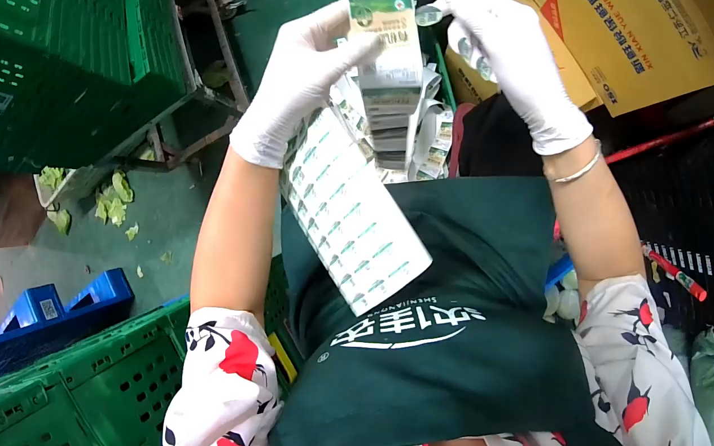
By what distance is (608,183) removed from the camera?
0.255 meters

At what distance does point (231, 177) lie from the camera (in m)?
0.297

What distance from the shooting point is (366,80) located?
285mm

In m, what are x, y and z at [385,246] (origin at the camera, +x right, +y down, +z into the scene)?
(0.023, 0.019, 0.285)

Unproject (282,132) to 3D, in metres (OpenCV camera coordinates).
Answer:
(-0.063, -0.076, 0.282)

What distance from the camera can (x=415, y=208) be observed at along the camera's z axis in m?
0.529

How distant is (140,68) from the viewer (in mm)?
524

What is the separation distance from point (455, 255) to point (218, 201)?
34.9 centimetres

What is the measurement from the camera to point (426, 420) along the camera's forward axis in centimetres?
19.1

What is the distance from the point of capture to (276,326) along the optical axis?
0.737m

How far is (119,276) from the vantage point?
1.281m

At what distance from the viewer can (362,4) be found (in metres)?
0.244

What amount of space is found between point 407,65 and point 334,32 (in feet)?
0.228

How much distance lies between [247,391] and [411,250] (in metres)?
0.174

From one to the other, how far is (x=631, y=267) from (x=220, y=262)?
16.47 inches

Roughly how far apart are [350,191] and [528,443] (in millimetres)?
236

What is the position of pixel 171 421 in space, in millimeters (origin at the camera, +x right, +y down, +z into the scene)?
(-146, 156, 211)
